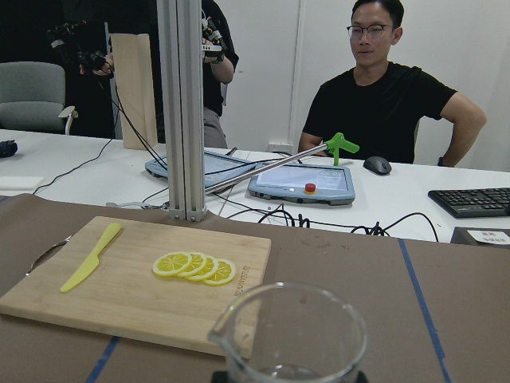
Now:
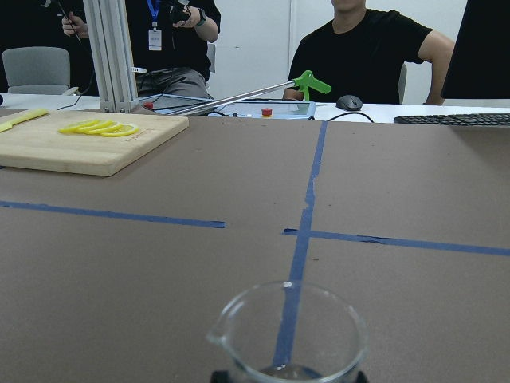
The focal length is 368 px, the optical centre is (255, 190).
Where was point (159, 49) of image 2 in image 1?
hidden
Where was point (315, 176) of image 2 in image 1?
[442, 357]
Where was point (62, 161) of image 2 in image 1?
[189, 341]
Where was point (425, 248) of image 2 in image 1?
out of view
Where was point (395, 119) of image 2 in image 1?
[430, 194]
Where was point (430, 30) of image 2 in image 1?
[454, 92]
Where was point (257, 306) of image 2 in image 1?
out of view
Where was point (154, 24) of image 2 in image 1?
hidden
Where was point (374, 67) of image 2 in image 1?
[394, 121]
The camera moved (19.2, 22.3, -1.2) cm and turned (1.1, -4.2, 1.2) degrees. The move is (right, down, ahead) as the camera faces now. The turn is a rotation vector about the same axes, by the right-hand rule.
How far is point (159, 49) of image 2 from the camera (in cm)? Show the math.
Match in image 1: hidden, so can't triangulate
Depth by eye ~ 161.7 cm
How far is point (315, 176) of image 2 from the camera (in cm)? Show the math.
Match in image 1: (442, 357)
Lens distortion: small
Corrected for the turn = (442, 357) rotated by (-1.1, 4.2, -1.2) degrees = (483, 368)
Shift in y = 368 - 176 = 192 px
Pixels from centre = 368 - 190 = 178 px
Depth = (focal length * move down - pixels from centre * move ahead) / shift = (368 * 22.3 - 178 * (-1.2)) / 192 = (8206.4 - (-213.6)) / 192 = 8420 / 192 = 43.9 cm
